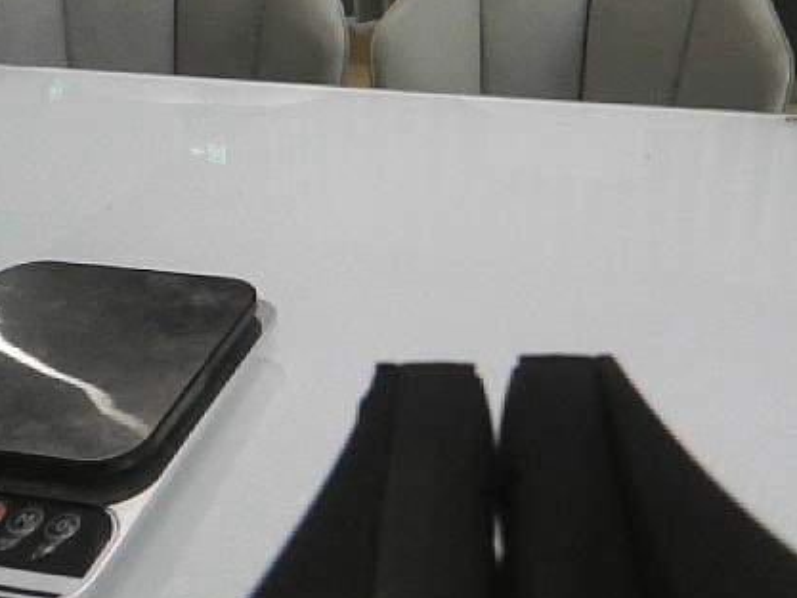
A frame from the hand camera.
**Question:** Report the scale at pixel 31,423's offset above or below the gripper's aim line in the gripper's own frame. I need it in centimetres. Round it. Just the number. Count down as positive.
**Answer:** 15

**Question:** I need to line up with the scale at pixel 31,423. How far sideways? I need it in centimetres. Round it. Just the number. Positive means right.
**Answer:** -18

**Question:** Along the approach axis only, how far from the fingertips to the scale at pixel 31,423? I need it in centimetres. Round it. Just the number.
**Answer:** 21

